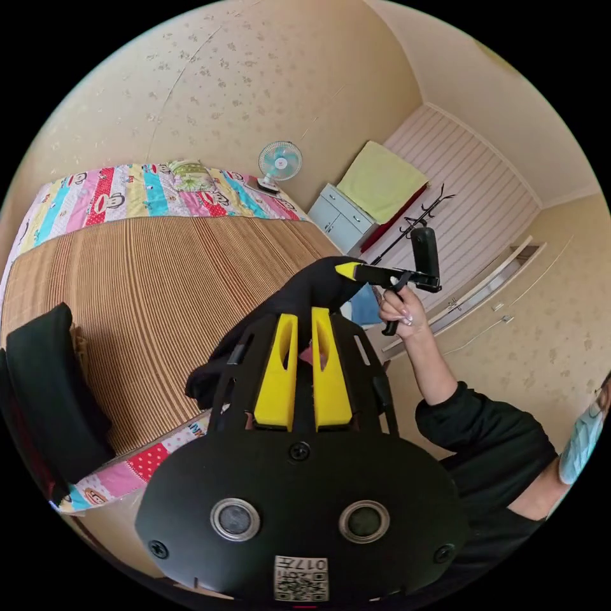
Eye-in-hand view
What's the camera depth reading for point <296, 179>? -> 182.5cm.
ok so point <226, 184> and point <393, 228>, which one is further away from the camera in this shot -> Point <393, 228>.
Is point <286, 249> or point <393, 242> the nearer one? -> Point <286, 249>.
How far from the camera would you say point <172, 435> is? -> 28.1cm.
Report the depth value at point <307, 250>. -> 111.1cm.
